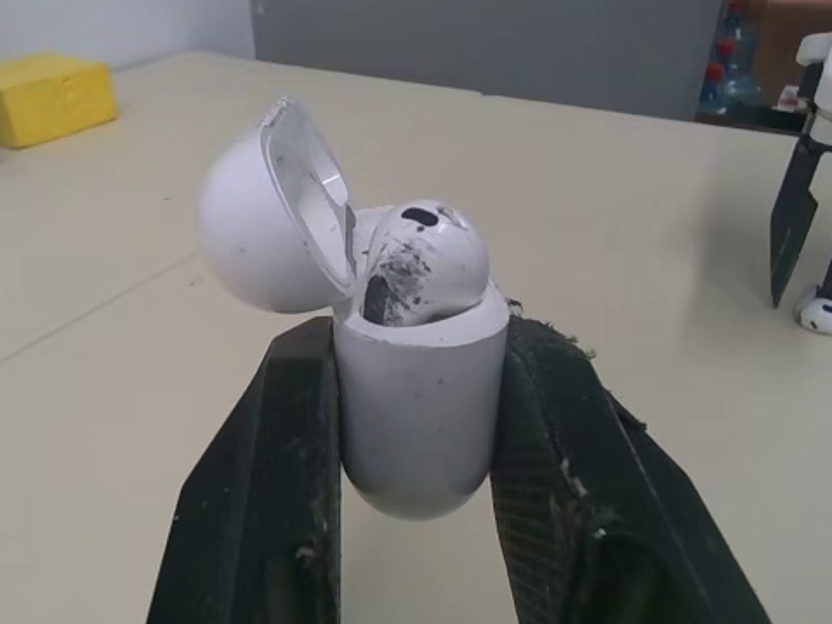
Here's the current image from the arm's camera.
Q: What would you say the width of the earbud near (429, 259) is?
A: That'd be about 1.3 centimeters.
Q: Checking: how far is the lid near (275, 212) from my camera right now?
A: Estimated at 6.8 centimeters.
